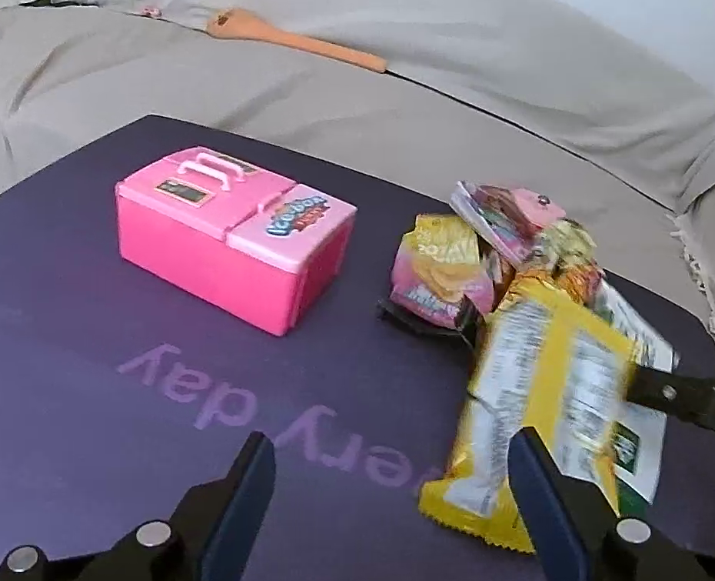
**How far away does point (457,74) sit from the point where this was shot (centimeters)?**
Roughly 86.5cm from the viewpoint.

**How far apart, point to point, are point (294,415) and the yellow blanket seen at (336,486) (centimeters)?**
I don't see any yellow blanket in this image.

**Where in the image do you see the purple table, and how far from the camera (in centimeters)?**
(8,419), 14.5cm

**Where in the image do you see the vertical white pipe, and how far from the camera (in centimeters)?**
I can't answer that: there isn't a vertical white pipe in the photo.

